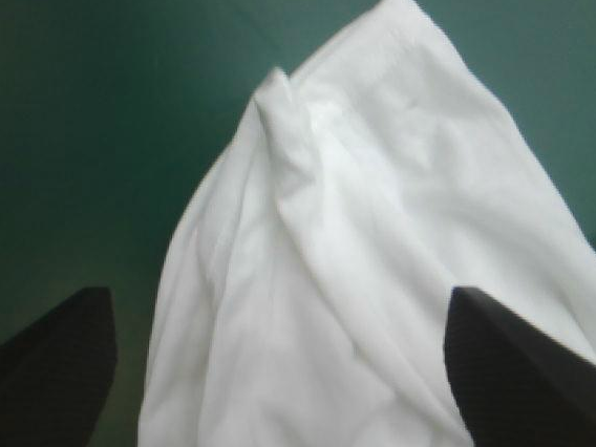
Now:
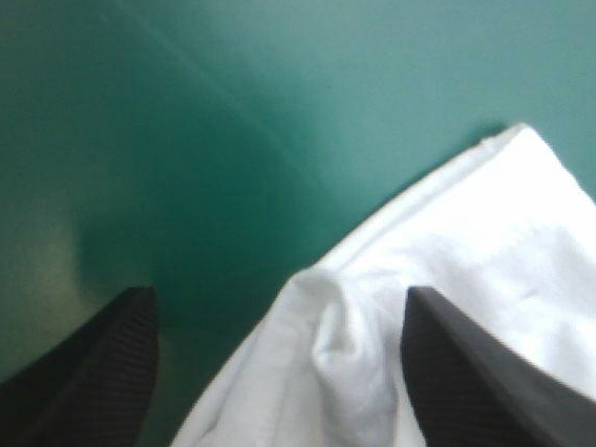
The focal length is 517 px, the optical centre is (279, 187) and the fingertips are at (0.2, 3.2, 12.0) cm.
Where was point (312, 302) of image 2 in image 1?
[264, 107]
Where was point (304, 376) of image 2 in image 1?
[261, 151]
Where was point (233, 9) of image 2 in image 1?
out of view
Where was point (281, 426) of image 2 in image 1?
[248, 181]
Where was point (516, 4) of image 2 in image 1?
out of view
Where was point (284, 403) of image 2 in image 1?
[250, 168]
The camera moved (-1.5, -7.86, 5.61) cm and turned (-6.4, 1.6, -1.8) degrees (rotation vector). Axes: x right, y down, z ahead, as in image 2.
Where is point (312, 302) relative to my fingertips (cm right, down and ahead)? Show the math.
Match in image 1: (264, 107)
Lens distortion: small
Corrected for the turn = (264, 107) rotated by (6.4, -1.6, 1.8) degrees = (252, 46)
Parallax in y = 46 - 302 = -256 px
Pixels from centre = 46 - 187 = -141 px
Depth = (focal length × move down - pixels from centre × move ahead) / parallax = (517 × (-7.86) - (-141) × 5.61) / (-256) = (-4063.62 - (-791.01)) / (-256) = -3272.61 / (-256) = 12.8 cm
Right of the camera = (x - centre x) × depth / focal length = (312 - 279) × 12.8 / 517 = 0.8 cm
Down from the camera = (y - centre y) × depth / focal length = (302 - 187) × 12.8 / 517 = 2.8 cm
From the fingertips = (right, down, depth) - fingertips = (0.8, 2.8, 12.8) - (0.2, 3.2, 12.0) = (0.6, -0.4, 0.8) cm
Would the fingertips close on that exact spot? maybe
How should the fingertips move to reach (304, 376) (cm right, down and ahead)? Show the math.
Match in image 1: (261, 151)
Lens distortion: small
Corrected for the turn = (261, 151) rotated by (6.4, -1.6, 1.8) degrees = (248, 91)
Parallax in y = 91 - 376 = -285 px
Pixels from centre = 91 - 187 = -96 px
Depth = (focal length × move down - pixels from centre × move ahead) / parallax = (517 × (-7.86) - (-96) × 5.61) / (-285) = (-4063.62 - (-538.56)) / (-285) = -3525.06 / (-285) = 12.4 cm
Right of the camera = (x - centre x) × depth / focal length = (304 - 279) × 12.4 / 517 = 0.6 cm
Down from the camera = (y - centre y) × depth / focal length = (376 - 187) × 12.4 / 517 = 4.5 cm
From the fingertips = (right, down, depth) - fingertips = (0.6, 4.5, 12.4) - (0.2, 3.2, 12.0) = (0.4, 1.3, 0.4) cm
Would the fingertips close on that exact spot? maybe
